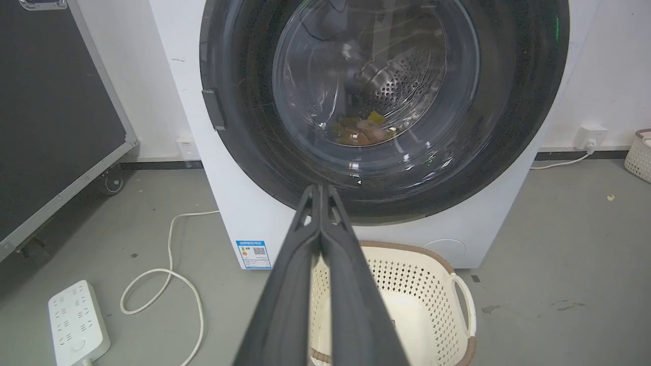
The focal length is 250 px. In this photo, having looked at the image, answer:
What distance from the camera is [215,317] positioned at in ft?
1.922

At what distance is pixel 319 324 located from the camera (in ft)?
1.767

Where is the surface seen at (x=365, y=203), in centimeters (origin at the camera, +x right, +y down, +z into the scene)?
(7.7, 4.7, 45.5)

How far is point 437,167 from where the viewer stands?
1.386ft

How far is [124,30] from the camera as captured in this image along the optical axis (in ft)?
2.742

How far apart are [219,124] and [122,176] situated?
1.033 metres

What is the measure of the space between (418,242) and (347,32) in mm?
456

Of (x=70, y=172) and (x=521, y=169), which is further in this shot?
(x=70, y=172)

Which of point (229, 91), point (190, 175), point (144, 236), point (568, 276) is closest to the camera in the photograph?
point (229, 91)

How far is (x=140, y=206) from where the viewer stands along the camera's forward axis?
96.2cm

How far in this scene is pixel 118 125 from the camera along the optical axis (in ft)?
3.240

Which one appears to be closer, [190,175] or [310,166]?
[310,166]

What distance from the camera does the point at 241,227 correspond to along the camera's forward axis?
1.844 feet

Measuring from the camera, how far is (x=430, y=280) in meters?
0.539

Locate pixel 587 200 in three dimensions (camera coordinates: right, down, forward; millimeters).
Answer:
(933, 79, 829)

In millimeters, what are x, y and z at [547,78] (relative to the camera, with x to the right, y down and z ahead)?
(299, -134, 316)

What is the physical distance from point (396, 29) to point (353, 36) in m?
0.063

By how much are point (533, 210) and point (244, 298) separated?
3.113 feet

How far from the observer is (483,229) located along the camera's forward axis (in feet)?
1.763

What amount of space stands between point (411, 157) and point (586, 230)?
73.5 cm

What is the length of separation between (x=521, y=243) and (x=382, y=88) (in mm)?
662

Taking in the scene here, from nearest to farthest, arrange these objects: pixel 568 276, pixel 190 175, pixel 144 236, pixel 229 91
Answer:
pixel 229 91
pixel 568 276
pixel 144 236
pixel 190 175

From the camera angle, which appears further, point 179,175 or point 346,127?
point 179,175
